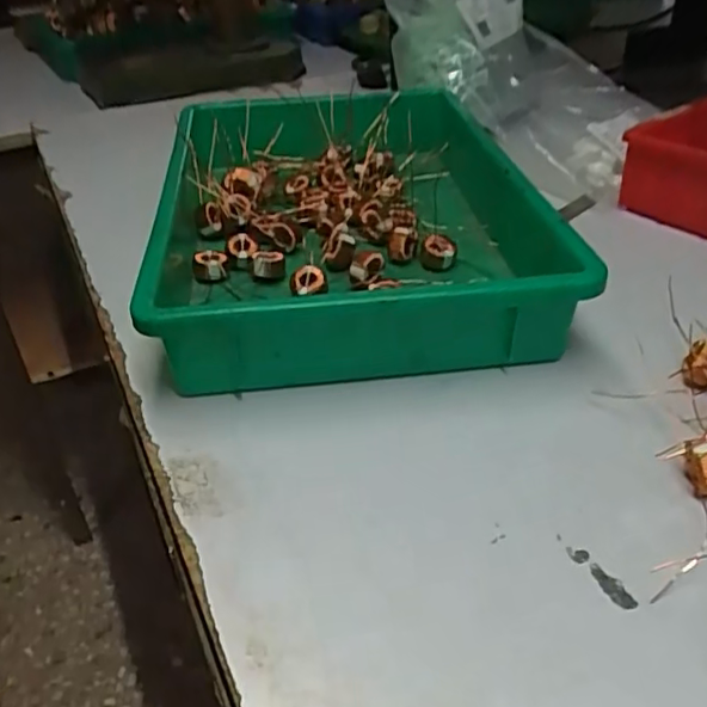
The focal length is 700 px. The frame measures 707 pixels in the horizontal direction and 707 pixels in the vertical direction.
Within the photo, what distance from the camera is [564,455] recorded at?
1.114 ft

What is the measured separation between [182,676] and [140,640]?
0.11 m

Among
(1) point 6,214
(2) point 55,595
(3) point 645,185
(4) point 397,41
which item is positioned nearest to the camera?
(3) point 645,185

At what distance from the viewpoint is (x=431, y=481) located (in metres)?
0.32

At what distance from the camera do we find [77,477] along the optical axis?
132.1cm

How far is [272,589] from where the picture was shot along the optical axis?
0.926 ft

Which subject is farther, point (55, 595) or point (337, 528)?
point (55, 595)

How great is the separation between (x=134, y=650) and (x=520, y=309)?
94.4 cm

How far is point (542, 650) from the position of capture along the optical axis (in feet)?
0.85

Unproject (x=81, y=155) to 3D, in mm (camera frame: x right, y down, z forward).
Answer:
(-417, -303, 1073)

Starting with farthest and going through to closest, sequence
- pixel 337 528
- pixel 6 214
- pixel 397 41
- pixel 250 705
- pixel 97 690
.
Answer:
pixel 97 690 > pixel 6 214 > pixel 397 41 > pixel 337 528 > pixel 250 705

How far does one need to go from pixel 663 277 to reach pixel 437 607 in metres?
0.27

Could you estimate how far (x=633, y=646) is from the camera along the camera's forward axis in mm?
259

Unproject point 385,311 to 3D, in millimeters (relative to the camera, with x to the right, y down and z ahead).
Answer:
(16, -21, 350)

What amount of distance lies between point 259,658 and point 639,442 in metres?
0.20

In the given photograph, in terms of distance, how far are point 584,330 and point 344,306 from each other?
15.7cm

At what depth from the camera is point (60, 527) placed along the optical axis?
4.032 ft

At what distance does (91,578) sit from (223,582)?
96.7 centimetres

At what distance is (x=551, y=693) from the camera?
24.6cm

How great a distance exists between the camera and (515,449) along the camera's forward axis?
0.34 m

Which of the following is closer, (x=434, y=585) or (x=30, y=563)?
(x=434, y=585)

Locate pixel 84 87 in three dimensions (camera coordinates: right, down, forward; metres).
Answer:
(-0.359, -0.354, 0.932)
